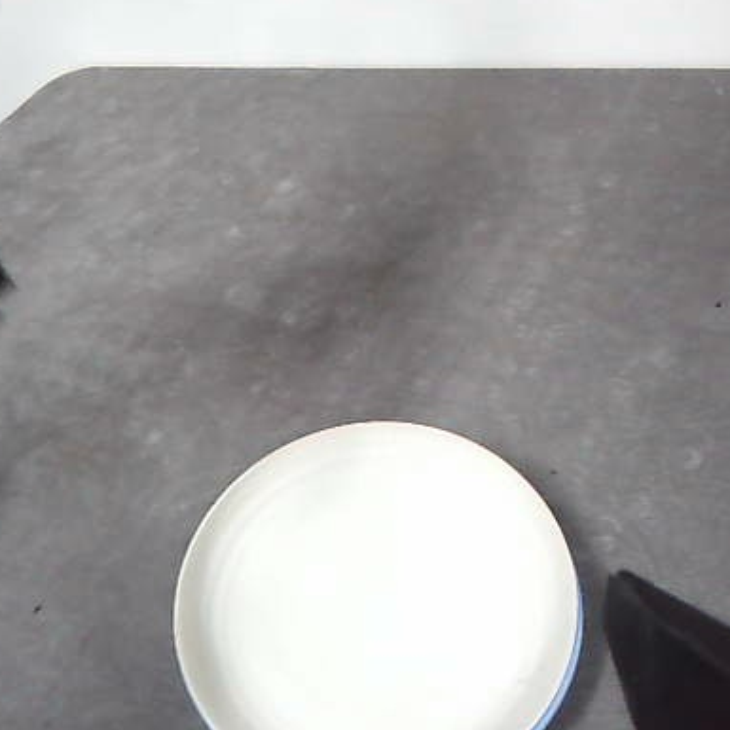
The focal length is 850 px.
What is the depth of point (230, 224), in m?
0.74
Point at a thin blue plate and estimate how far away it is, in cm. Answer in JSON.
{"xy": [560, 696], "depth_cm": 38.6}
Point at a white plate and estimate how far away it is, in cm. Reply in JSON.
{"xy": [374, 607], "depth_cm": 45.3}
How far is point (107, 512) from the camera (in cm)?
54.5
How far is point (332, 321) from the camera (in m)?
0.62
